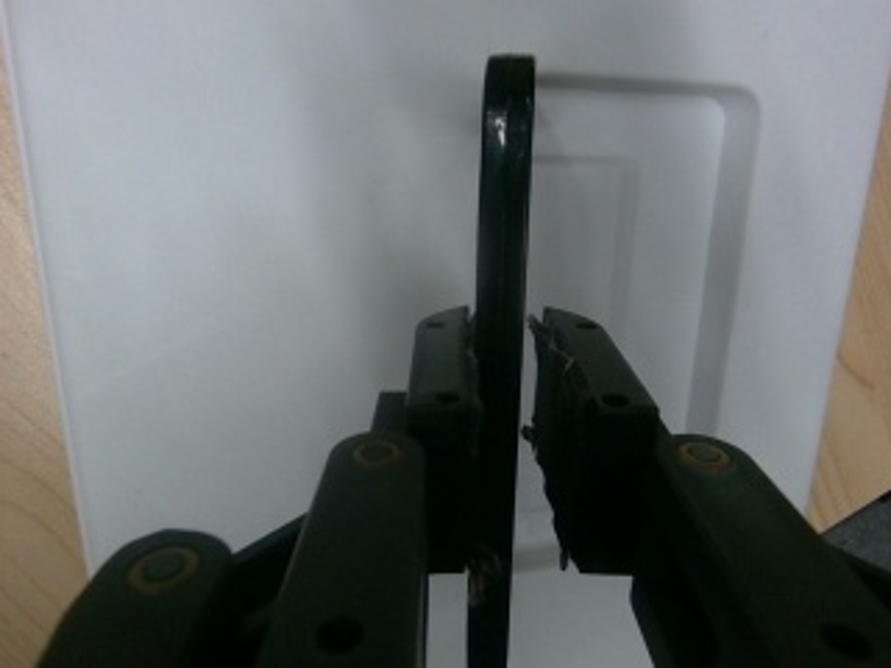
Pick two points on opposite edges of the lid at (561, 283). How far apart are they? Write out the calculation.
True size ≈ 21.3 cm
Edge pixels: (45, 283), (847, 283)
Size in pixels = 847 - 45 = 802 px
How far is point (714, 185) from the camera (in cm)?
16.1
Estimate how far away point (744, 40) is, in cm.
15.2
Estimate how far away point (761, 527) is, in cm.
6.1
